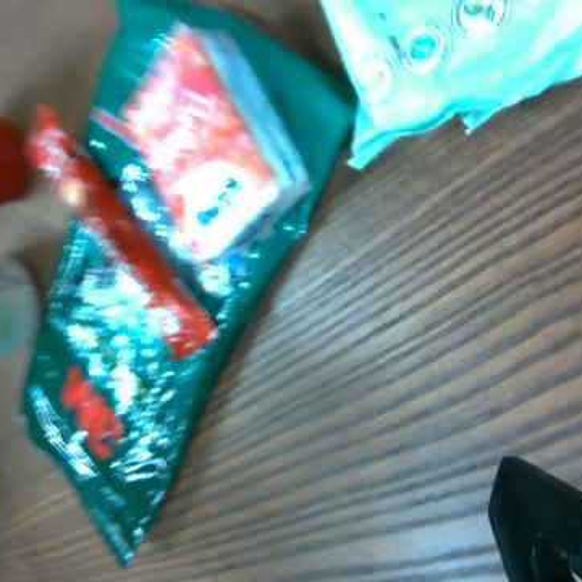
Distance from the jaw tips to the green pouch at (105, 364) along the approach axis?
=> Roughly 17.8 cm
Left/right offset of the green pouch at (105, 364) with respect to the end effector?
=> 7.6 cm to the left
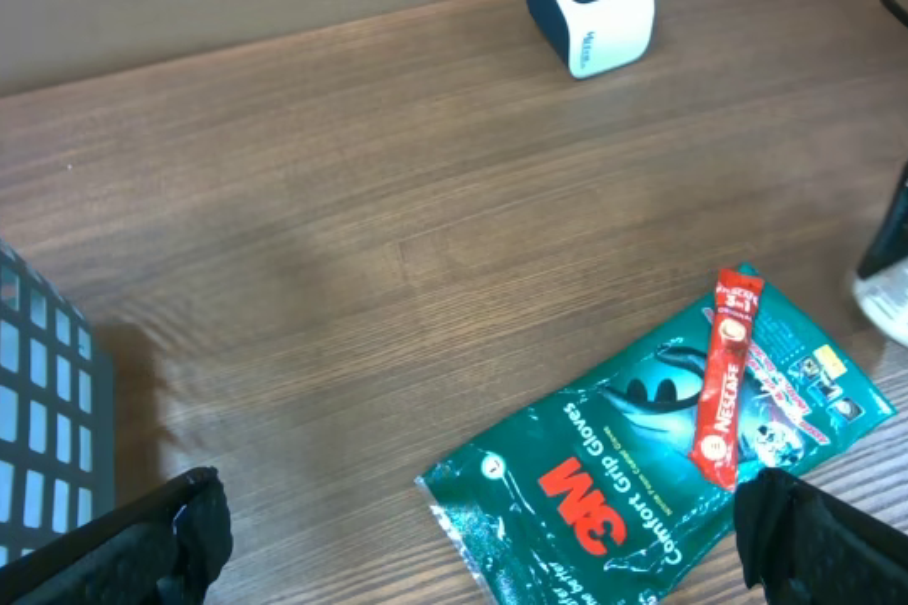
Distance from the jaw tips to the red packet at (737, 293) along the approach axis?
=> Roughly 28.0 cm
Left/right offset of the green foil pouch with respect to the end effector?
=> 5.5 cm to the right
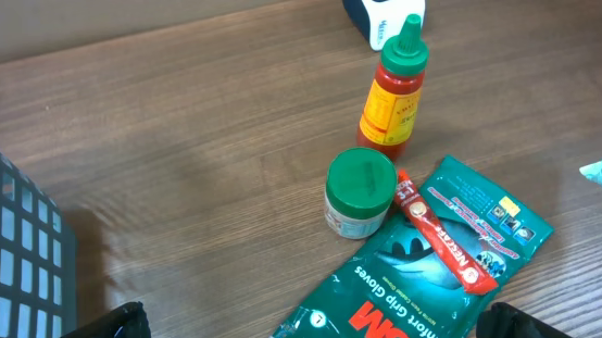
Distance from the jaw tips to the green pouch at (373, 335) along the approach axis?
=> Roughly 16.6 cm
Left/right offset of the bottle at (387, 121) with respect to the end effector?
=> 6.9 cm to the right
